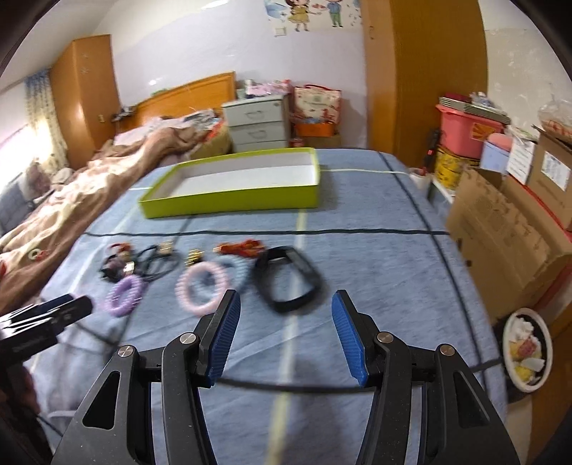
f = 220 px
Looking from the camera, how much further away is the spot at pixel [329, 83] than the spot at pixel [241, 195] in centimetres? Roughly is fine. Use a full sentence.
From the camera, the spot at pixel [329, 83] is more distant than the spot at pixel [241, 195] by 111 cm.
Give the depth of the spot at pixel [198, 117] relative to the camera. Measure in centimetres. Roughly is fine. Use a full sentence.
The range from the camera to the spot at pixel [198, 117] is 138 cm.
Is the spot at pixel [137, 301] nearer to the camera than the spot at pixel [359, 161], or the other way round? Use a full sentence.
Of the spot at pixel [359, 161] and the spot at pixel [137, 301], the shallower in depth is the spot at pixel [137, 301].
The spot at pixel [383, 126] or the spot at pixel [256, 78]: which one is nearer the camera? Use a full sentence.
Between the spot at pixel [383, 126] and the spot at pixel [256, 78], the one more in the foreground is the spot at pixel [383, 126].
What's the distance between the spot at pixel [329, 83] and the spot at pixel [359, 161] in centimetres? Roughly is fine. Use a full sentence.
Measured point to point, the spot at pixel [329, 83] and the spot at pixel [359, 161] are 149 cm apart.
